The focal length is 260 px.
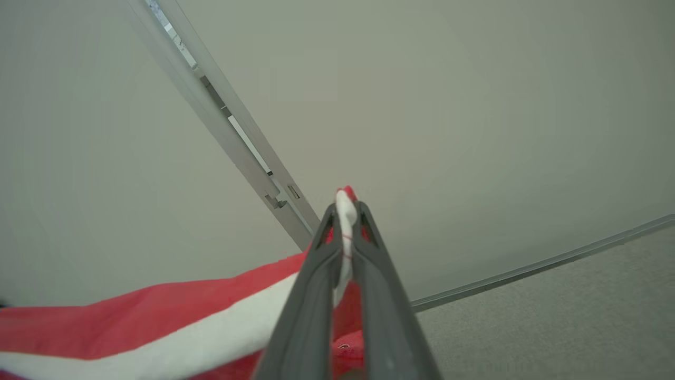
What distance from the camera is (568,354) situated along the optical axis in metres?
0.217

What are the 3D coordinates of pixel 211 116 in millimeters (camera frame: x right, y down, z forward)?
(-229, -131, 468)

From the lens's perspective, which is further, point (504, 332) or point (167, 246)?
point (167, 246)

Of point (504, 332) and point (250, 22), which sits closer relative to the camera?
point (504, 332)

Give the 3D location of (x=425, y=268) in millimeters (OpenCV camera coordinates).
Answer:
(199, 180, 594)

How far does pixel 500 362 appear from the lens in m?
0.238

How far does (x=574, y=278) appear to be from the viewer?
10.94 inches

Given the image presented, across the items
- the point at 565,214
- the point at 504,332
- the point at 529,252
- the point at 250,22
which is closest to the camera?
the point at 504,332

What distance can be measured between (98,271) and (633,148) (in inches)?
47.27

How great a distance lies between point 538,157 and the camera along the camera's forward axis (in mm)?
474

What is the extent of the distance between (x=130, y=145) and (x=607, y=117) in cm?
87.5

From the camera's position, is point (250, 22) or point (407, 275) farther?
point (407, 275)

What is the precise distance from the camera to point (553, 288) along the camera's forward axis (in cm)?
27.8

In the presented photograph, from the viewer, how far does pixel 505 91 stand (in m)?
0.428

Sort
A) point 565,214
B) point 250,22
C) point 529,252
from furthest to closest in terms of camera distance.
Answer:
1. point 529,252
2. point 565,214
3. point 250,22

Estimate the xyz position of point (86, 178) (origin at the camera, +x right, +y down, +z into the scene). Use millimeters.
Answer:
(-526, -24, 527)

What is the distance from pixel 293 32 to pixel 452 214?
0.441 meters

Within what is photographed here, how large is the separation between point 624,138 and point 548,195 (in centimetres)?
15.8

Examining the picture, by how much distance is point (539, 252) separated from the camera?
0.560 meters

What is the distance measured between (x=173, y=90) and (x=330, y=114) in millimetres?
279

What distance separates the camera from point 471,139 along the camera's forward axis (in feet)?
1.525

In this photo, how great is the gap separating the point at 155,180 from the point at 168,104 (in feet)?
0.540

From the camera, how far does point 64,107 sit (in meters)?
0.466
